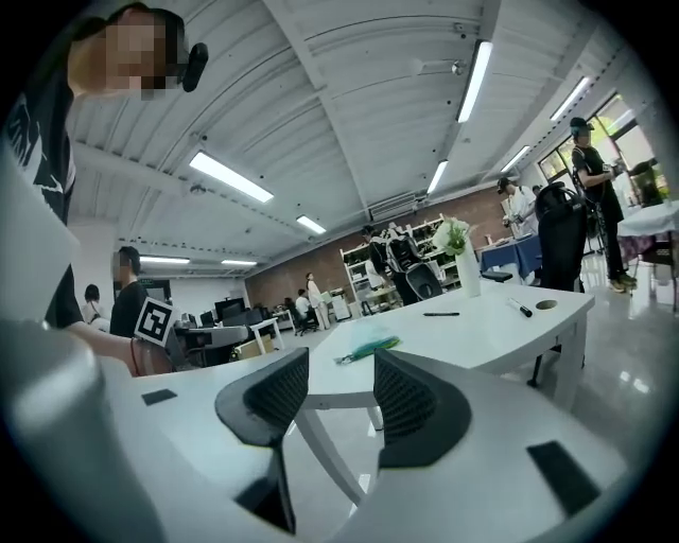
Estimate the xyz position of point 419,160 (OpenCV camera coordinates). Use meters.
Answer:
(1.665, -2.319, 2.764)

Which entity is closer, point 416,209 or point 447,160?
point 447,160

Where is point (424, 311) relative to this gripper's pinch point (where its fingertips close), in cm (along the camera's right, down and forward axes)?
(36.2, 11.4, 50.9)

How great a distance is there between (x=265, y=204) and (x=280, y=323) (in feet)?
13.69

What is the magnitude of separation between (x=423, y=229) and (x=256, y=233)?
449.4 cm

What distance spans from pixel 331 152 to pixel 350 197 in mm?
1589

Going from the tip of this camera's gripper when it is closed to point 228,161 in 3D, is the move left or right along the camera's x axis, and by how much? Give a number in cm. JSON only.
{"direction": "left", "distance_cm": 144.0}

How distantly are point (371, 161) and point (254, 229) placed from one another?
3011 millimetres

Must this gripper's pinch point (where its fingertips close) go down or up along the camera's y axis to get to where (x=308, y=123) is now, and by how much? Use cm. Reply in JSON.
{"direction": "up", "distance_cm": 184.8}

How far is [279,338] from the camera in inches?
114.18

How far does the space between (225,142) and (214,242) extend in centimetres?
282.3

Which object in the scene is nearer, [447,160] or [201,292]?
[447,160]

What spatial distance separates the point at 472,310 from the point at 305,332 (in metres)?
4.70

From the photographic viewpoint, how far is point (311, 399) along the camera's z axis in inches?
11.91

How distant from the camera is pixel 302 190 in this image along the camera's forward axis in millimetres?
2825

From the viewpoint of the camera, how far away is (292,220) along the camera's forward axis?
3812 mm

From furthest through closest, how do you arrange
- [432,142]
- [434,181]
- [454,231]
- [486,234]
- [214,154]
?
1. [486,234]
2. [434,181]
3. [432,142]
4. [214,154]
5. [454,231]

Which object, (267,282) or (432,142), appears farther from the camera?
(267,282)

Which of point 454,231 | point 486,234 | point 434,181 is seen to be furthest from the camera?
point 486,234

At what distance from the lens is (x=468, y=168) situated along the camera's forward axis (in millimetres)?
3183

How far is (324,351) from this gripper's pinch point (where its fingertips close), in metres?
0.50

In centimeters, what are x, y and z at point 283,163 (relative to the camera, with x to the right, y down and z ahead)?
(-82.7, -159.1, 204.3)

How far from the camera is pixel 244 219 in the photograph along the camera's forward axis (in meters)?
3.02

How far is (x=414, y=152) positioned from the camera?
2.48 m

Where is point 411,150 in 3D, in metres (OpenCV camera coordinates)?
(1.316, -2.247, 2.410)

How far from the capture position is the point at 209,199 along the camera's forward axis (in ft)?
6.70

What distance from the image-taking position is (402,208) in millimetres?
4439
